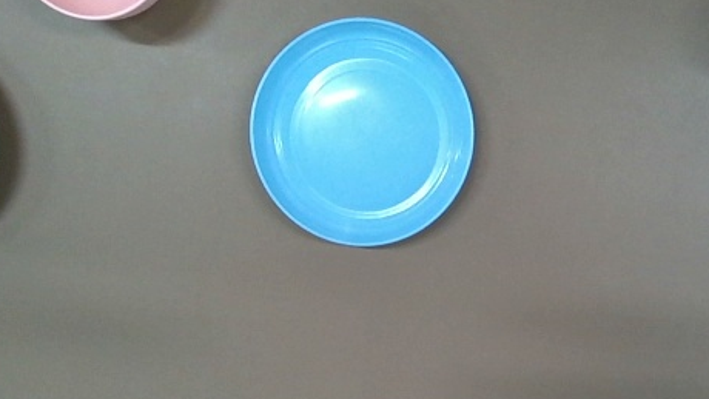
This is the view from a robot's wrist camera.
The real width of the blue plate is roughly 198 millimeters.
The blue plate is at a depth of 542 millimeters.
